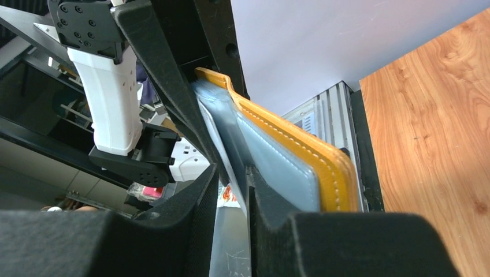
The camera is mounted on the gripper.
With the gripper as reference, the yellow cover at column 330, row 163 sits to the right.
